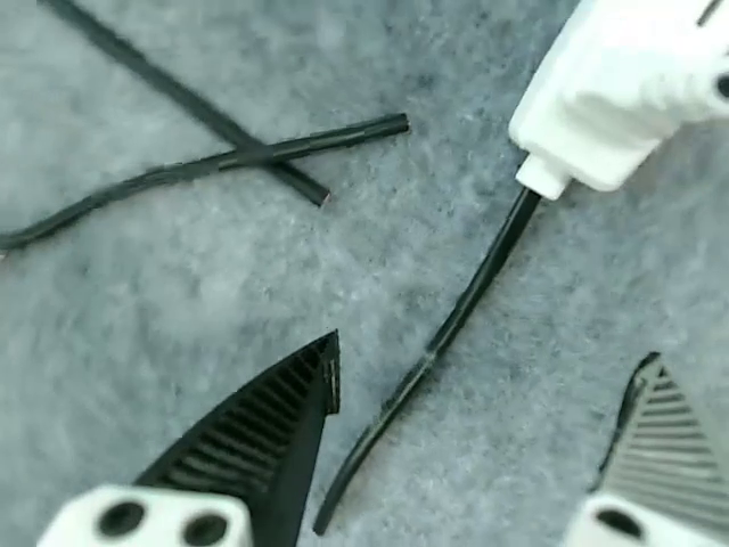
distance camera to the spot at pixel (423, 161): 13.8 cm
the spot at pixel (99, 329) camera depth: 16.6 cm
3D dist the spot at pixel (359, 409) to the spot at pixel (423, 161): 7.9 cm
